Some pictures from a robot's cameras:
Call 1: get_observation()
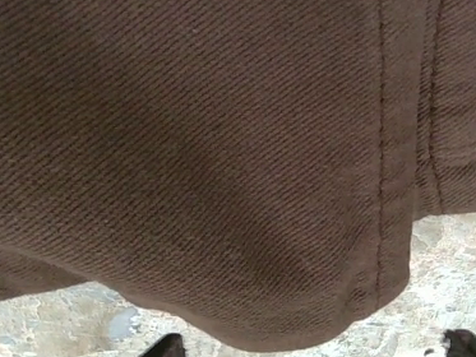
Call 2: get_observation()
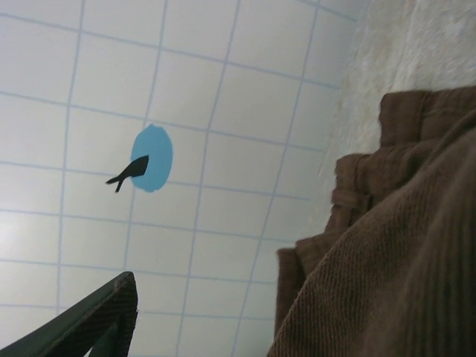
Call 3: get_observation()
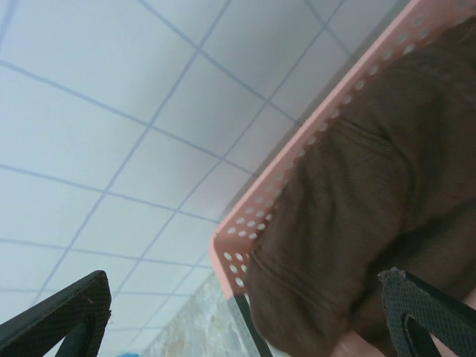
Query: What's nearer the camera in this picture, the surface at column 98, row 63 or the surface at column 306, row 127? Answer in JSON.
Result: {"estimate": "surface at column 98, row 63"}
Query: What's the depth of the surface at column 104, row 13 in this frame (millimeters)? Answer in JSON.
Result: {"estimate_mm": 176}
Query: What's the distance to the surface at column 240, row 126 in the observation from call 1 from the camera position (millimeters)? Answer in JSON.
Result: {"estimate_mm": 108}
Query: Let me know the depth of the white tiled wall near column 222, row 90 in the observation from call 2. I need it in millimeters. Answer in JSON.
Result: {"estimate_mm": 357}
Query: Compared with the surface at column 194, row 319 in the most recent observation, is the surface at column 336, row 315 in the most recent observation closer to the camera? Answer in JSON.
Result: {"estimate": true}
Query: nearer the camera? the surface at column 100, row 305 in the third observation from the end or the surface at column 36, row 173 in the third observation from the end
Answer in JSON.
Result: {"estimate": "surface at column 36, row 173 in the third observation from the end"}
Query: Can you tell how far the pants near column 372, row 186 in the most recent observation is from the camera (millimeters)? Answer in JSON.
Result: {"estimate_mm": 185}
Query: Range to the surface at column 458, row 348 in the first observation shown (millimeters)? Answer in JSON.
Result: {"estimate_mm": 82}
